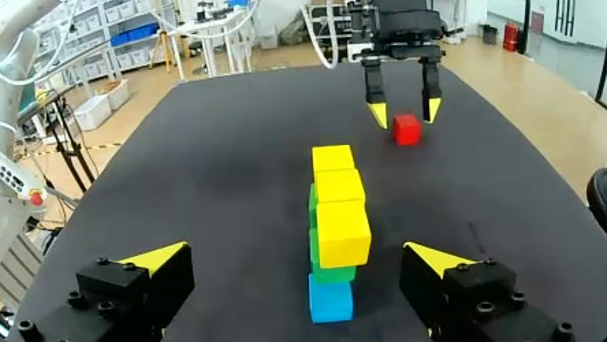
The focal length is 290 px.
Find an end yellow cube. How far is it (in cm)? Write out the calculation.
Position in the image: (335, 156)
Endpoints: (313, 163), (352, 155)
Size in the image = sqrt((352 - 313)**2 + (163 - 155)**2) = 40 px
Real size ~ 3.1 cm
Distance from the camera = focal length * real size / size in the image = 290 * 3.1 / 40 = 22.5 cm
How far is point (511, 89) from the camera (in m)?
2.257
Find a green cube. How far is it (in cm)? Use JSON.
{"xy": [323, 275], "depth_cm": 18.6}
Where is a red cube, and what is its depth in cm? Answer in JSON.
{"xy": [405, 125], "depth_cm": 36.9}
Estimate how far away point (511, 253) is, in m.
0.210
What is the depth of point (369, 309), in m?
0.196
